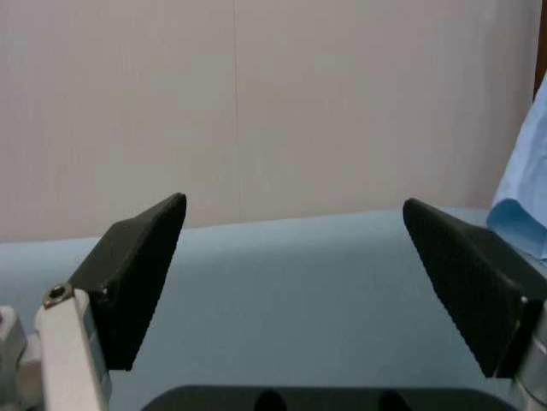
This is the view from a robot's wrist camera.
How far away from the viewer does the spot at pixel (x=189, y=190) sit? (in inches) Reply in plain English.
Looking through the camera, the spot at pixel (x=189, y=190) is about 24 inches away.
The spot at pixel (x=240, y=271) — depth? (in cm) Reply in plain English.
The spot at pixel (x=240, y=271) is at a depth of 55 centimetres.
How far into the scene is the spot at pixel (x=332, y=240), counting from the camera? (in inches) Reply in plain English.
The distance between the lens and the spot at pixel (x=332, y=240) is 23 inches.
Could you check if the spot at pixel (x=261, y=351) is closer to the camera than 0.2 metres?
Nope.
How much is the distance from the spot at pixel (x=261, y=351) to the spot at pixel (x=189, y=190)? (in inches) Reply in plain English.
The distance of the spot at pixel (x=261, y=351) from the spot at pixel (x=189, y=190) is about 12 inches.
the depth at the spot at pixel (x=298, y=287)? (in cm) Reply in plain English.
Seen from the camera, the spot at pixel (x=298, y=287) lies at a depth of 57 centimetres.
